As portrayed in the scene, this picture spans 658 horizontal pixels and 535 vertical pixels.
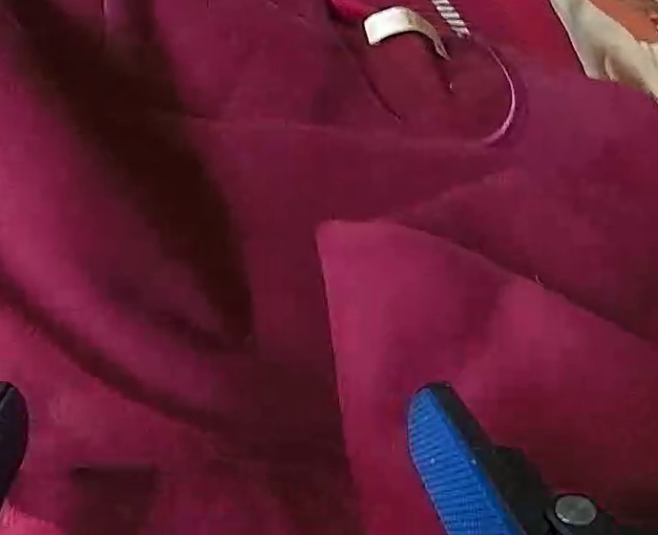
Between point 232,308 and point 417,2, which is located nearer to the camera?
point 232,308

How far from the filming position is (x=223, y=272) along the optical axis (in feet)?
0.62

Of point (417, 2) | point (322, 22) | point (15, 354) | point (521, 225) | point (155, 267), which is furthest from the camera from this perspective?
point (417, 2)

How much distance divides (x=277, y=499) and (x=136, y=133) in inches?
5.03

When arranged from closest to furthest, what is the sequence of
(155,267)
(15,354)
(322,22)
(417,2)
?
1. (15,354)
2. (155,267)
3. (322,22)
4. (417,2)

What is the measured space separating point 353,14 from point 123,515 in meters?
0.26

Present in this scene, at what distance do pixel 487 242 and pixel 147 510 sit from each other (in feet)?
0.48

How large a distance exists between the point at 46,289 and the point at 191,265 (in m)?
0.04

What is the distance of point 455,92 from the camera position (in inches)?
10.34

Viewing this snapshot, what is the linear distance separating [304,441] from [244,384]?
0.03 meters

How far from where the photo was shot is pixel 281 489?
0.16 m

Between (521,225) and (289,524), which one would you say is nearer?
(289,524)

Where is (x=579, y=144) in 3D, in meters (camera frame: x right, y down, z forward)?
(0.124, -0.057, 0.265)

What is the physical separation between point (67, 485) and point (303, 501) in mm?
67

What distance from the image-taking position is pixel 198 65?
0.22 meters

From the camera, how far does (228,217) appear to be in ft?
0.65

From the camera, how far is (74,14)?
0.19m

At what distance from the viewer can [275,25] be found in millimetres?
234

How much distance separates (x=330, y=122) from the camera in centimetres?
23.1

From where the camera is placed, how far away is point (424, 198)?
23.0 centimetres

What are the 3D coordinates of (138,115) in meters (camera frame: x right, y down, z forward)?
(-0.066, -0.054, 0.194)

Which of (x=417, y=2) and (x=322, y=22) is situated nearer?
(x=322, y=22)

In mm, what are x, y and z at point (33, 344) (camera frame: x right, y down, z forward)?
(-83, 23, 152)
